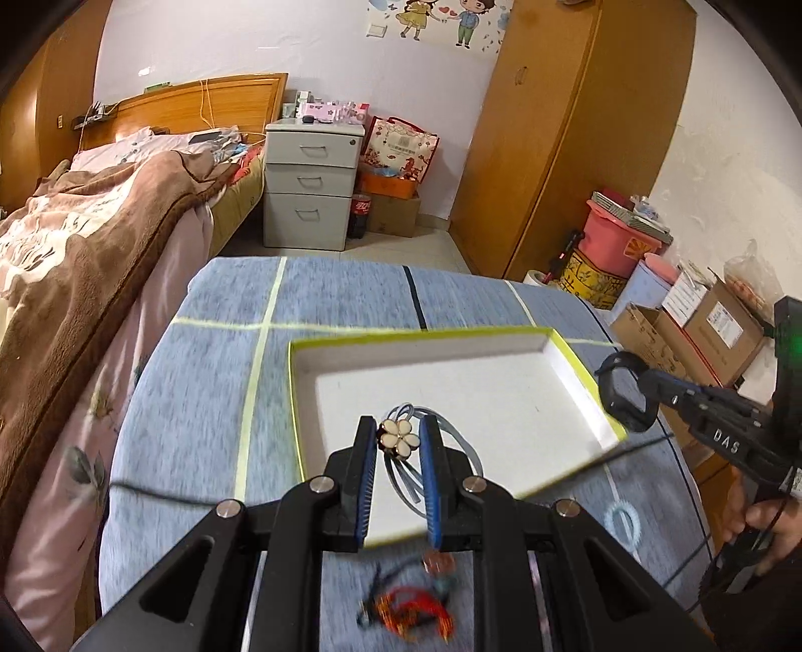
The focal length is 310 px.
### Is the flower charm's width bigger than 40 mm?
Nope.

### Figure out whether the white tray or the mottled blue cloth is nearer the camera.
The mottled blue cloth.

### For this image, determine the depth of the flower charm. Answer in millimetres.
119 mm.

